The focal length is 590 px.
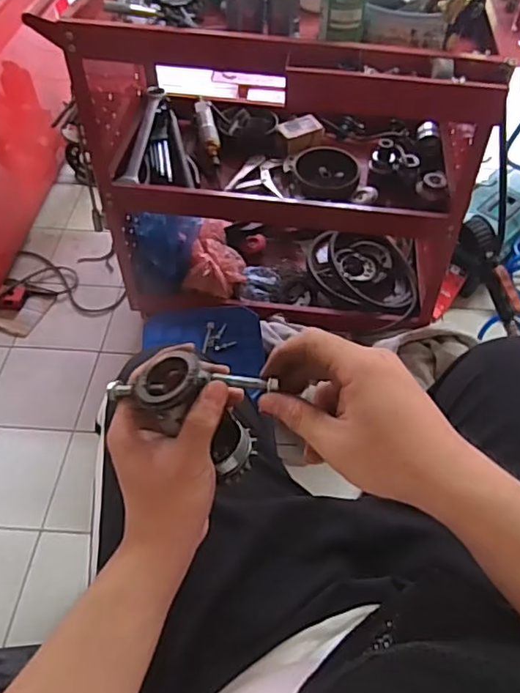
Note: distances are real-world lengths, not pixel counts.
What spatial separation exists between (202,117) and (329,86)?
11.54 inches

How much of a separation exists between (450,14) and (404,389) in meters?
0.715

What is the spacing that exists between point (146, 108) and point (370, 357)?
1105mm

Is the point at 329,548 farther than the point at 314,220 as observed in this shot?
No

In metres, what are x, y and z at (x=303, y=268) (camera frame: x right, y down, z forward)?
(0.108, -0.193, 1.423)

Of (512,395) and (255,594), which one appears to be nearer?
(255,594)

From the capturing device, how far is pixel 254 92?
6.082 feet

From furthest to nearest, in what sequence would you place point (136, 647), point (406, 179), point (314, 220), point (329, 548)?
point (314, 220)
point (406, 179)
point (329, 548)
point (136, 647)

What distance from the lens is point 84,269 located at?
1.576m

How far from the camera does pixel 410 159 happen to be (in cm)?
115.5

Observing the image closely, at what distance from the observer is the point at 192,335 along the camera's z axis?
1.089 metres

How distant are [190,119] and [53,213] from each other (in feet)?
2.157

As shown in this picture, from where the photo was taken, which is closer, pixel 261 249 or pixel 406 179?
pixel 406 179

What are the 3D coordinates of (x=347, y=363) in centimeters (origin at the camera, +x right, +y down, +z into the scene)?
(5.6, 1.0, 37.2)

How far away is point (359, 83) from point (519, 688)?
121.5cm

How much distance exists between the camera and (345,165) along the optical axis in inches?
47.21

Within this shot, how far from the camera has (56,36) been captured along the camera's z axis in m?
0.882

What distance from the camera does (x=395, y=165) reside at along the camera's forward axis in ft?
3.799

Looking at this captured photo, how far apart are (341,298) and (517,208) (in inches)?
21.55

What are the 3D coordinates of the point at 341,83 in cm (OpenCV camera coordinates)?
(18.3, -58.9, 126.0)

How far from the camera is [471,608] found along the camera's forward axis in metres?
0.411

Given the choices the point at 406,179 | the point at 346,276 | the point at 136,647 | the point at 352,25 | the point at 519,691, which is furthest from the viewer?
the point at 346,276

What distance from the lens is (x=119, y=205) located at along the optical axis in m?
1.170
